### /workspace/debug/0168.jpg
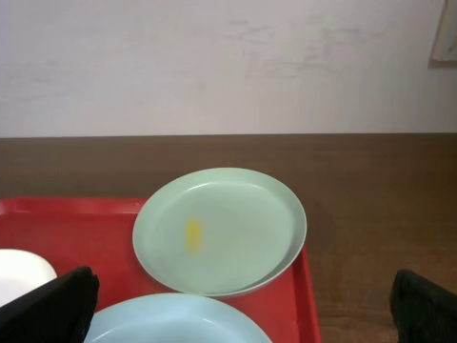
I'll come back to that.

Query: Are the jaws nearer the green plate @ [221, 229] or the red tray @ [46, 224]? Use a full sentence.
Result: When the green plate @ [221, 229] and the red tray @ [46, 224] are compared by distance to the fingertips, the closer is the green plate.
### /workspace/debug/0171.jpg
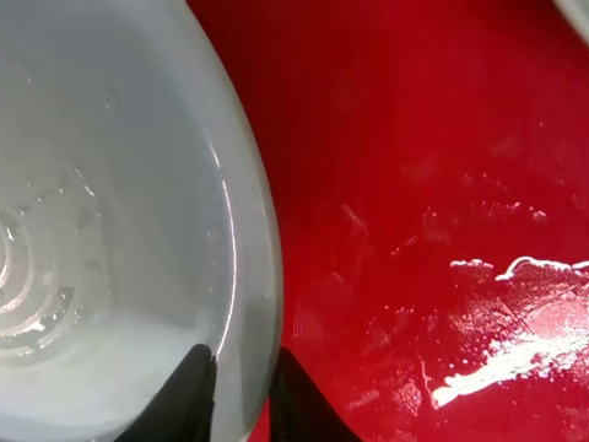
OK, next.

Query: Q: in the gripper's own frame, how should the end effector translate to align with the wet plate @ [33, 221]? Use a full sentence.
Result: The gripper is lined up with the wet plate @ [33, 221] once it moves 5.6 cm left and 2.5 cm up.
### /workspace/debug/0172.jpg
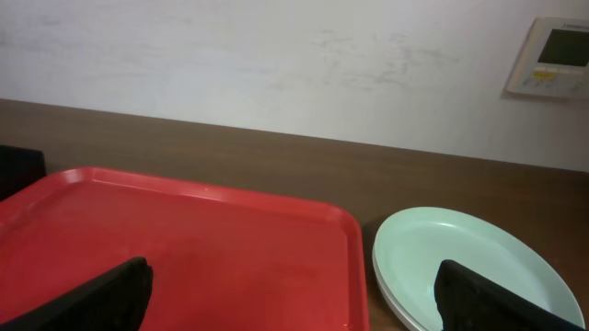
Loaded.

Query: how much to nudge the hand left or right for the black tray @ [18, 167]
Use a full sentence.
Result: The side offset from the fingertips to the black tray @ [18, 167] works out to 34.2 cm left.
